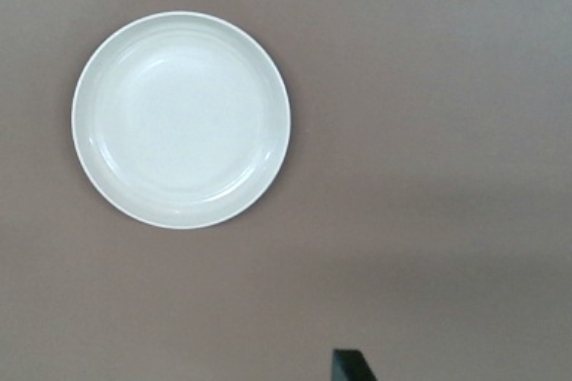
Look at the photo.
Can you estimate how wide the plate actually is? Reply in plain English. Maybe 19.9 cm.
